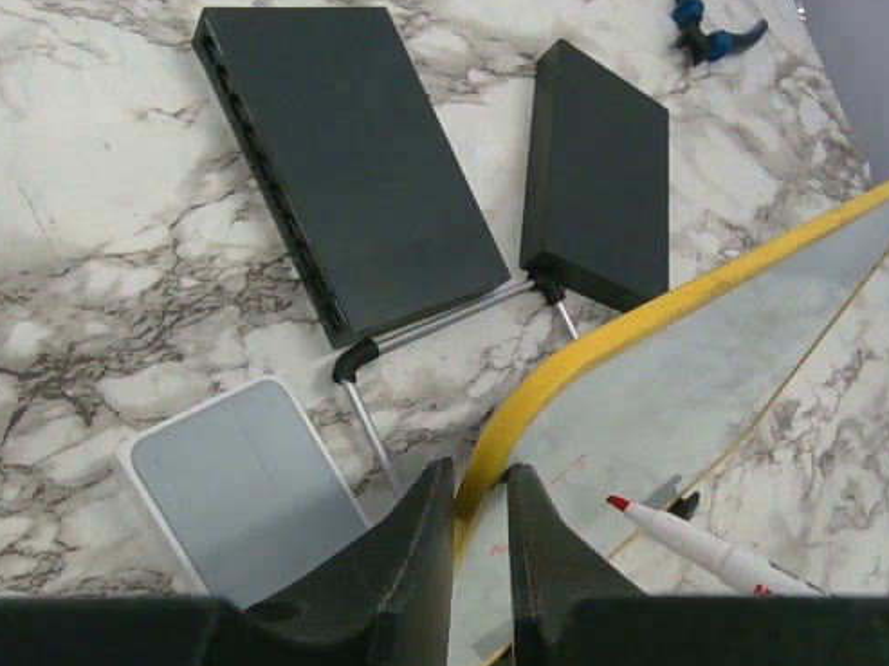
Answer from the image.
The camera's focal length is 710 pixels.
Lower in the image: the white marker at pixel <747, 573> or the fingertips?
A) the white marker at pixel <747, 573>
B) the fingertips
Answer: A
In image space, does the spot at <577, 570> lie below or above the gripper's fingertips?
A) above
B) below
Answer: B
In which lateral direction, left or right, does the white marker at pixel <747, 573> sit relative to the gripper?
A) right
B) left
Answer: A
